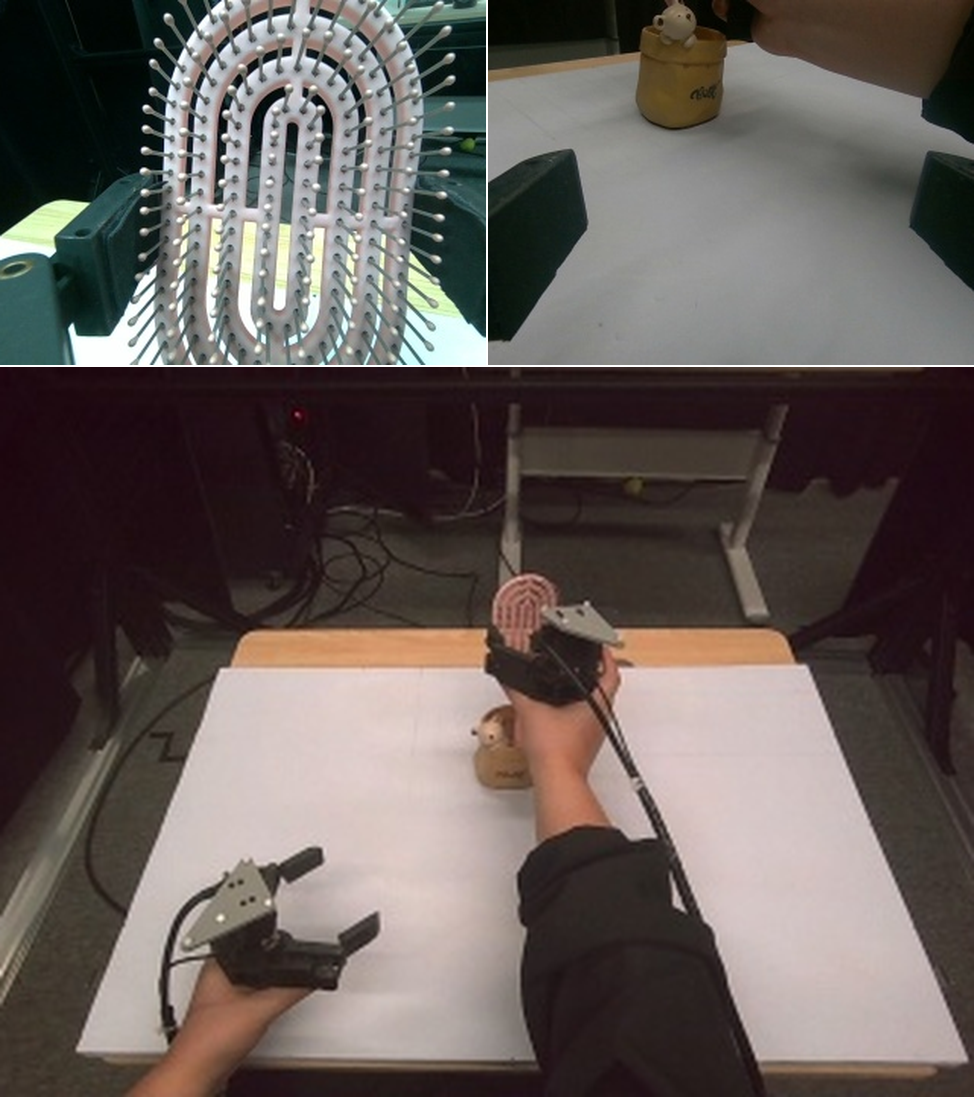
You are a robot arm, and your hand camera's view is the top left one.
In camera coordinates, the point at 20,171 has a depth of 115 centimeters.
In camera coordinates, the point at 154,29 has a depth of 112 centimeters.
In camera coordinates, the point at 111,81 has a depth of 121 centimeters.
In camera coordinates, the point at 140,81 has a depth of 119 centimeters.
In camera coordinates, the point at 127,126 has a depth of 132 centimeters.
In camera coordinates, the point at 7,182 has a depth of 111 centimeters.
